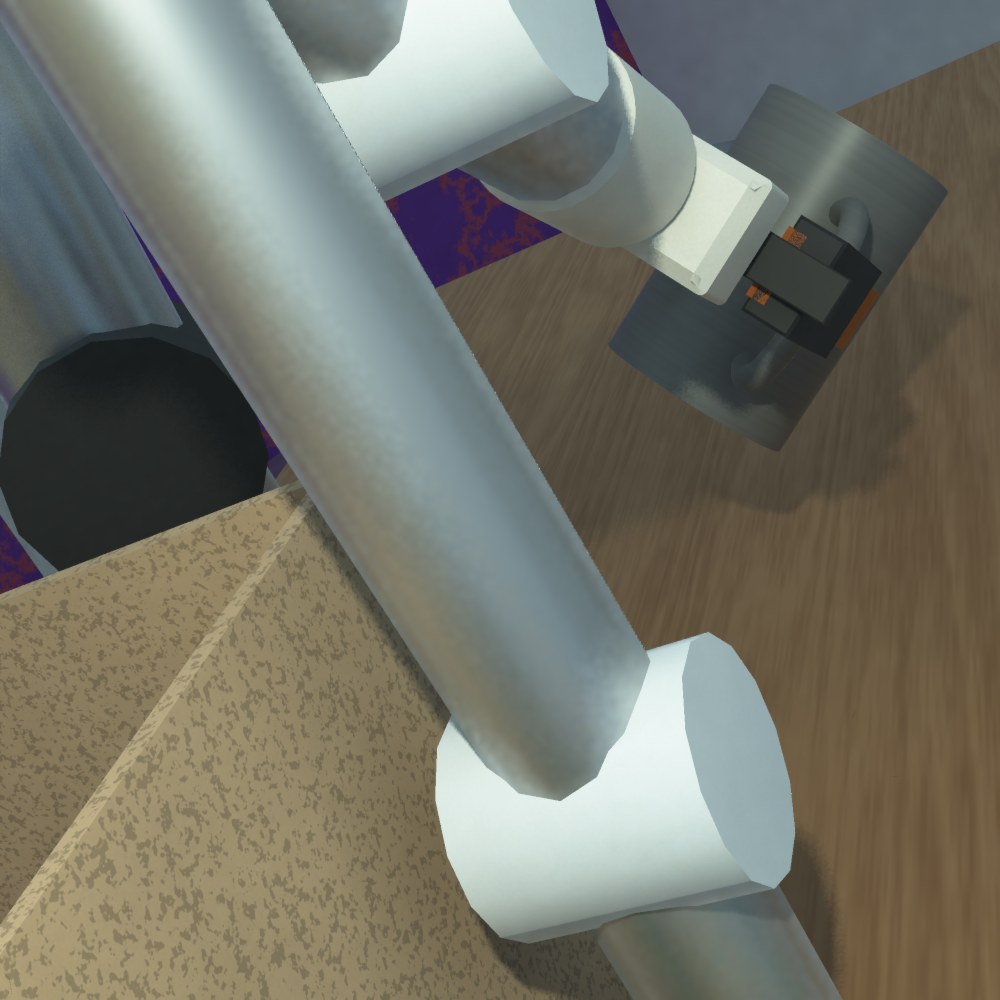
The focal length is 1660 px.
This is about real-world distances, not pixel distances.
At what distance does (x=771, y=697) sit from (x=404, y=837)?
29.6 cm

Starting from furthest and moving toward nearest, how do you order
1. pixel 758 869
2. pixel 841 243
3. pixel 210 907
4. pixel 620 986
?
pixel 841 243
pixel 620 986
pixel 758 869
pixel 210 907

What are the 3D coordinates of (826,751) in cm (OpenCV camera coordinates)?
(11.7, 9.0, 59.6)

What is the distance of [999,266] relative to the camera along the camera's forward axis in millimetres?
898

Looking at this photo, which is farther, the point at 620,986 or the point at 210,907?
the point at 620,986

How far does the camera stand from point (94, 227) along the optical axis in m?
0.665

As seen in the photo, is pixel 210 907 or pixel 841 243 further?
pixel 841 243

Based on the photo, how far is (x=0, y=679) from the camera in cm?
46.2

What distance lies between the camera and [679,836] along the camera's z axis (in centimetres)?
33.1

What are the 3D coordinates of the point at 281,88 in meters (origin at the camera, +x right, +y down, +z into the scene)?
(-0.038, -0.071, 0.287)

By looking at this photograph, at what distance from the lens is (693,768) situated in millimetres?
327

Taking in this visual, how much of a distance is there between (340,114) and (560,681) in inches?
4.77

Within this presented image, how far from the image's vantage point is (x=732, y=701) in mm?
357

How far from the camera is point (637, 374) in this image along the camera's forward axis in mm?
1034

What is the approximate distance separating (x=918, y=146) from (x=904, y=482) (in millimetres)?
485

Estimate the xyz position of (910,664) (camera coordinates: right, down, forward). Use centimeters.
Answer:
(15.2, 6.1, 61.7)

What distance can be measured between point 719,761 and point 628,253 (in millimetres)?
971

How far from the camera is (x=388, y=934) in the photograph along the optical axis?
360mm

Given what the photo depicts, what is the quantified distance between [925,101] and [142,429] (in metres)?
0.781

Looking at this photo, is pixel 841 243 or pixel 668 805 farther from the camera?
pixel 841 243

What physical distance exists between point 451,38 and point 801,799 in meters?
0.344

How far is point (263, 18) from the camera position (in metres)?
0.288

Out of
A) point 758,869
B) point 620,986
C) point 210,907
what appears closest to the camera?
point 210,907
